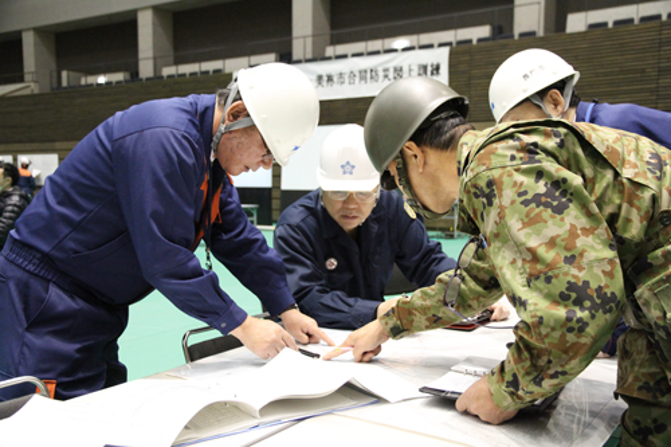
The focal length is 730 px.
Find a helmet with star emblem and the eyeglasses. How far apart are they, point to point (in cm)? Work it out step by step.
Helmet with star emblem: pixel (346, 161), depth ≈ 209.5 cm
Eyeglasses: pixel (459, 267), depth ≈ 143.0 cm
Offset across the image ≈ 33.8 cm
Depth offset = 209.5 − 143.0 = 66.5 cm
Total distance = √(offset across the image² + depth offset²) = √(33.8² + 66.5²) = 74.6 cm
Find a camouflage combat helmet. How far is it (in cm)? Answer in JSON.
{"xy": [404, 122], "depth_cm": 140.3}
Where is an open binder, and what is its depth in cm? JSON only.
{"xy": [471, 377], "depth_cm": 142.9}
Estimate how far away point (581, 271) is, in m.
1.08
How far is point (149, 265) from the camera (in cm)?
148.1
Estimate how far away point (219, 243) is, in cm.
189.4
